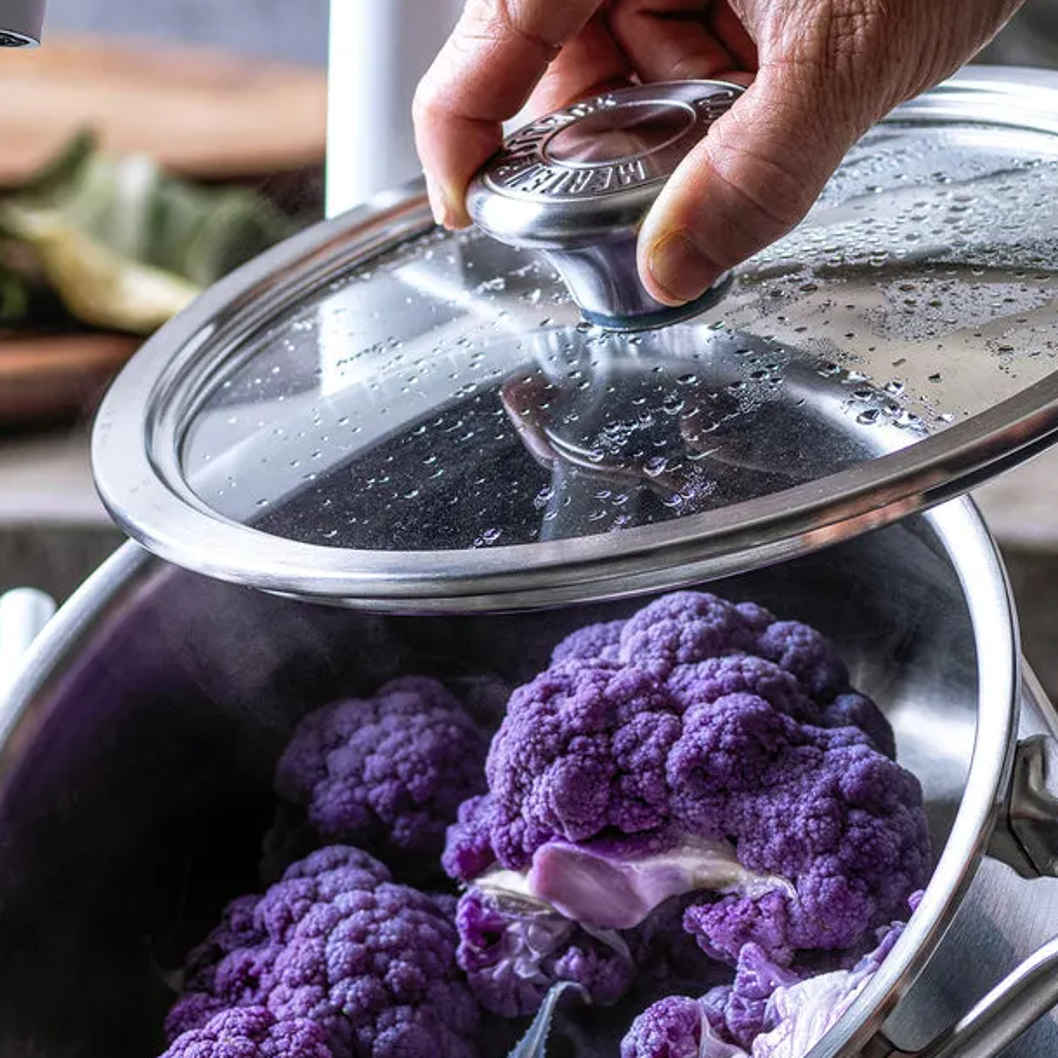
The real-world distance between the lid rim at (734,526) and pixel (231,635) is approximately 202mm.
Between pixel (484,875) and the lid rim at (734,526), the more distant from the lens is pixel (484,875).
The purple cauliflower floret at (698,786) lies at roughly 700mm from the camera.
Looking through the camera, the glass lid is about 662mm away.
Along the camera's viewing axis, pixel (231,635) is 778mm out.
The depth of pixel (713,658) is 719mm.
The z-distance from the camera to pixel (850,576) is 770mm.
A string stretched from the glass lid at (646,403) to pixel (713,658) would measure 71mm.
